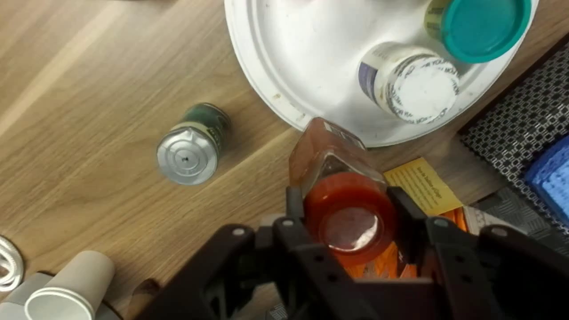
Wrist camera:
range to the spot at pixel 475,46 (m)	0.210
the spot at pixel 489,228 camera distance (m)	0.121
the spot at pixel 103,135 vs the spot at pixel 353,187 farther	spot at pixel 103,135
